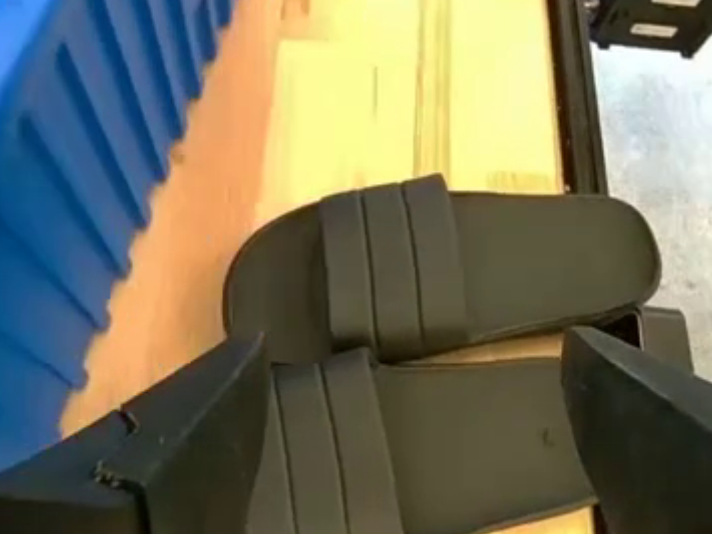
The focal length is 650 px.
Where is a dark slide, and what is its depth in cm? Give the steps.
Location: (408, 270)
Edge pixels: (225, 305), (647, 224)
Size in the image = sqrt((647 - 225)**2 + (305 - 224)**2) = 430 px
Physical size ~ 23.1 cm
Distance from the camera = focal length * physical size / size in the image = 650 * 23.1 / 430 = 34.9 cm
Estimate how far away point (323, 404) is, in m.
0.287
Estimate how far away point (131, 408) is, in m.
0.074
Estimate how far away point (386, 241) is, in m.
0.324
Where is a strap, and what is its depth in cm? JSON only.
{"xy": [323, 524], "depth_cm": 26.8}
